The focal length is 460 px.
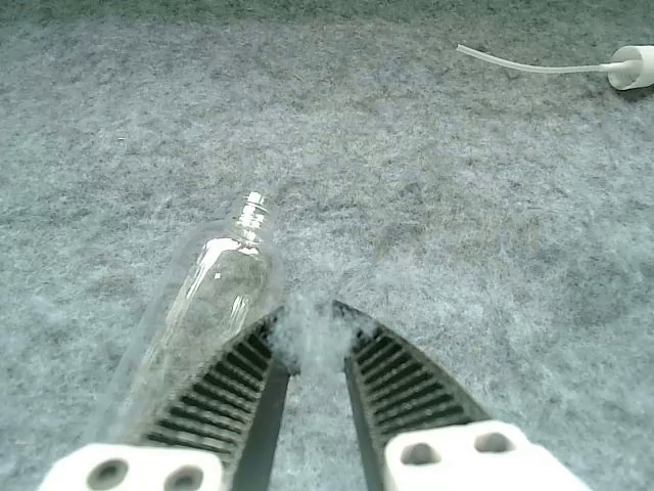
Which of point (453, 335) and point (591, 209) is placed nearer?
point (453, 335)

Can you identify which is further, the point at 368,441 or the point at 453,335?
the point at 453,335

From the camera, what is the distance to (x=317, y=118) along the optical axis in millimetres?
236

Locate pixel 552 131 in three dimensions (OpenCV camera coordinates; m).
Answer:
(0.118, -0.060, 0.243)

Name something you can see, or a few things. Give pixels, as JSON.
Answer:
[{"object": "clear bottle", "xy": [209, 291]}]

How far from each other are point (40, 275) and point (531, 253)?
206 millimetres

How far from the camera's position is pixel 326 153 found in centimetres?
22.5

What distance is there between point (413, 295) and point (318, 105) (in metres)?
0.114

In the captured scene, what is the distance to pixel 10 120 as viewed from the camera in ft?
0.736

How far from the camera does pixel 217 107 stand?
23.5 centimetres

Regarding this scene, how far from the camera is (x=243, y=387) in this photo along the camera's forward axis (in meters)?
0.100

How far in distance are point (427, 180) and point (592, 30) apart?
6.75 inches

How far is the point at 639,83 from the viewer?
0.831ft

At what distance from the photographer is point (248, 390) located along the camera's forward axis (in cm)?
10.0

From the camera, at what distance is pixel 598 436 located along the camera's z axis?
16.7 cm

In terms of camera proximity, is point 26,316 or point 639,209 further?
point 639,209

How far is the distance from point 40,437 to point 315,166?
0.152 m

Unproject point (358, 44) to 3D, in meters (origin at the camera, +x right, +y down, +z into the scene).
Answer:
(0.018, -0.116, 0.268)
